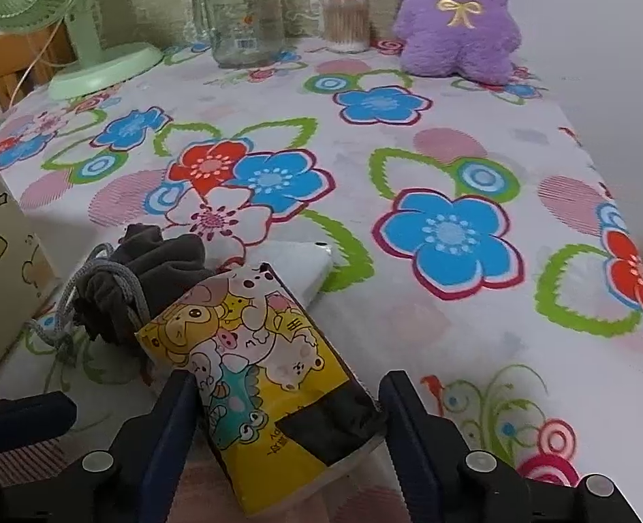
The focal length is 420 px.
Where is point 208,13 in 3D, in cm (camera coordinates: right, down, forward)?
(-11.9, -27.3, 39.2)

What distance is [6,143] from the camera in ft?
1.187

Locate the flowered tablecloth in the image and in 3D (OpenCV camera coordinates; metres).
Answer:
(429,135), at (0.080, -0.092, 0.293)

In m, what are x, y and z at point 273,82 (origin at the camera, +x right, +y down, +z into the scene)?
(-0.045, -0.176, 0.385)

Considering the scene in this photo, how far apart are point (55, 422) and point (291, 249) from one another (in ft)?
0.387

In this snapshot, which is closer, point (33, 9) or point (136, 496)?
point (136, 496)

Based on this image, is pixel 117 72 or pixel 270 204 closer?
pixel 270 204

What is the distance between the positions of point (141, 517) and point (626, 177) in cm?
73.9

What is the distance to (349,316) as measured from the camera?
0.177m

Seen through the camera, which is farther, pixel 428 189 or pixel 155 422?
pixel 428 189

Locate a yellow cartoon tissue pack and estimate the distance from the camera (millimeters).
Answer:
(265,374), 113 millimeters

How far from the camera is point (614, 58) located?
428mm

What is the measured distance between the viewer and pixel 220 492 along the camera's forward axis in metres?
0.116

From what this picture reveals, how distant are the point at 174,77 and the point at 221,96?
11.6cm

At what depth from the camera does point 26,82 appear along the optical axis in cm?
61.4

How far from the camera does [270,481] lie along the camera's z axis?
96mm

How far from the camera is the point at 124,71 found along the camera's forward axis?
0.453 metres

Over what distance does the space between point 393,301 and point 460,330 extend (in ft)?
0.106

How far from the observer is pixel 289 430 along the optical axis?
4.00 inches
